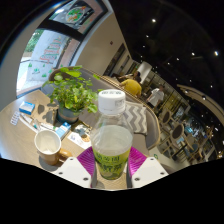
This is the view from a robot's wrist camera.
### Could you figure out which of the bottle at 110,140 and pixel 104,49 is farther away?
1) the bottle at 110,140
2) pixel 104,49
2

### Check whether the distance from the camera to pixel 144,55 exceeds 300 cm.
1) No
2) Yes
2

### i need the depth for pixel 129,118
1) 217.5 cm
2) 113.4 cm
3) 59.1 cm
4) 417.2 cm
2

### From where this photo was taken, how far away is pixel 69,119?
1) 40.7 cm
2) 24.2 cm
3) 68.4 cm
1

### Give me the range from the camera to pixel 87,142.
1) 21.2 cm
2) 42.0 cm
2

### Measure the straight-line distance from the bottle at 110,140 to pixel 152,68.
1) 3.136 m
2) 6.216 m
2

